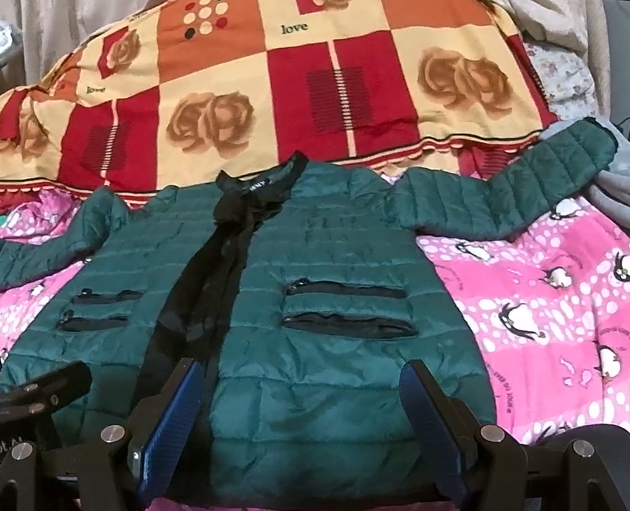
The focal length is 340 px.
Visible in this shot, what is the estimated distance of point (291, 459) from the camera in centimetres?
19.5

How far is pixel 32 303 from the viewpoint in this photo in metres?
0.369

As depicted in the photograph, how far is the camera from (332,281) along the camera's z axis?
0.326 m

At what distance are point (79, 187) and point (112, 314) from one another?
0.523 meters

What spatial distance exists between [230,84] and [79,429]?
2.190ft

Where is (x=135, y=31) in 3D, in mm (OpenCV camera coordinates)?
(-447, -591, 646)

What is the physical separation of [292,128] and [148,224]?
32.2 cm

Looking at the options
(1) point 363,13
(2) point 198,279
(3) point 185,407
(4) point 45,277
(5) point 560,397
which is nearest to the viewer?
(3) point 185,407

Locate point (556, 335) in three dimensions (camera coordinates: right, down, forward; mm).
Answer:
(244, 75, 273)

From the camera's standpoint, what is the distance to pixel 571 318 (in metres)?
0.294

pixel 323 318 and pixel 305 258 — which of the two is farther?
pixel 305 258

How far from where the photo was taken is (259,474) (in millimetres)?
189

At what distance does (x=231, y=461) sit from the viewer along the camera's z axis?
195mm

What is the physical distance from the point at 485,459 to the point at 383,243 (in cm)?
33.1

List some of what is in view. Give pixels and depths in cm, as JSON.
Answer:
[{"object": "jacket", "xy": [321, 328], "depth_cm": 27.6}]

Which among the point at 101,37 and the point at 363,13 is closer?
the point at 363,13

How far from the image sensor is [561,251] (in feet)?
1.181

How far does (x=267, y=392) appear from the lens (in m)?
0.230
